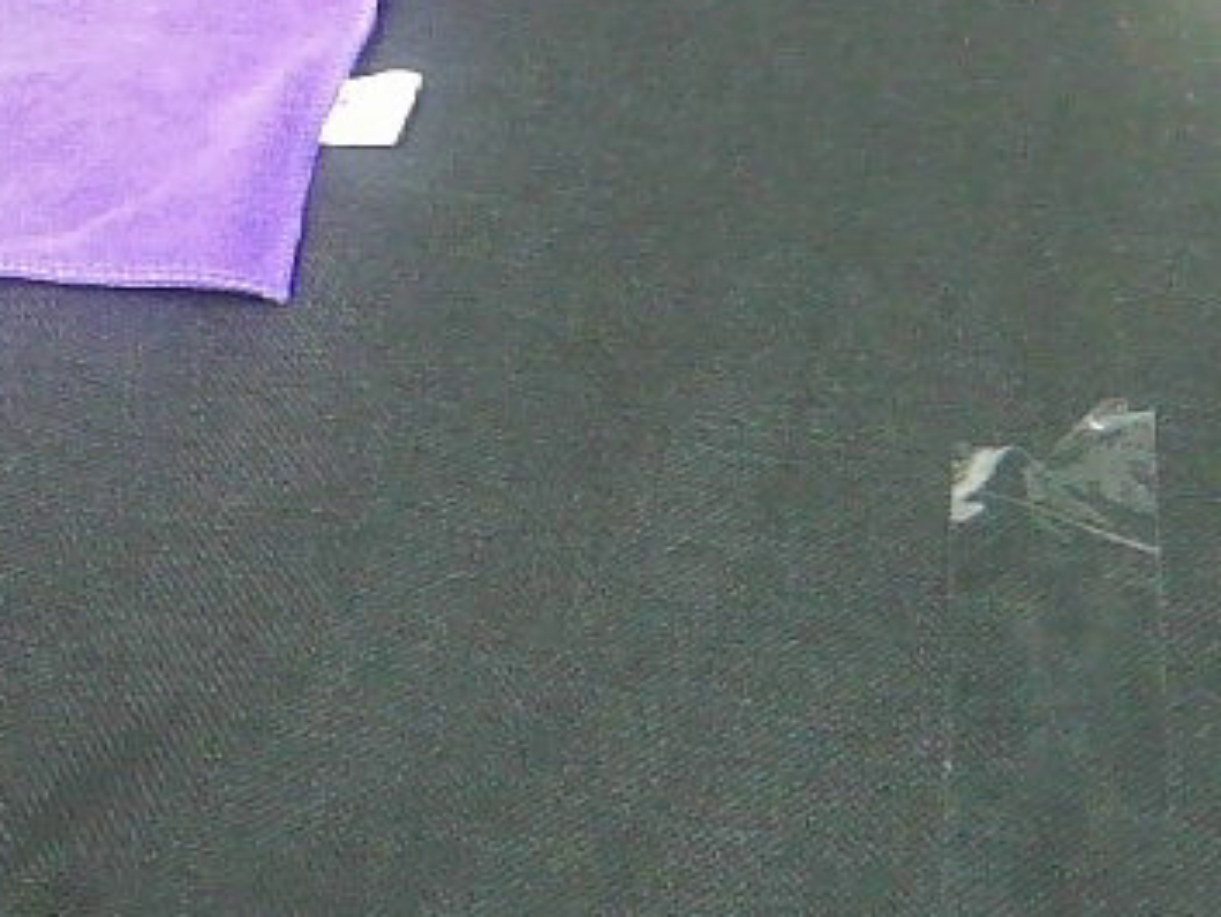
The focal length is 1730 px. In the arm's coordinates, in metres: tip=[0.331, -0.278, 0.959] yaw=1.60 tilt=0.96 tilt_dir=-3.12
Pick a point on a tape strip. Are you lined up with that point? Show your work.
Tape strip: pixel (1053, 666)
Going straight down, the gripper lands: below the image
Error right in the image ≈ 0.107 m
Error up in the image ≈ 0.114 m
Image right, in the arm's axes = (cos(yaw), sin(yaw)) = (cos(1.60), sin(1.60)) = (-0.029, 1.000)
Image up, in the arm's axes = (-sin(yaw), cos(yaw)) = (-1.000, -0.029)
Move = error right × image right + error up × image up = 0.107 × (-0.029, 1.000) + 0.114 × (-1.000, -0.029) = (-0.117, 0.104) m
Target = tip + move = (0.331, -0.278) + (-0.117, 0.104) = (0.214, -0.174) m
Length of the move = √((-0.117)² + 0.104²) = 0.157 m
Lined up (within 0.02 m)? 0.157 ≥ 0.02, so no
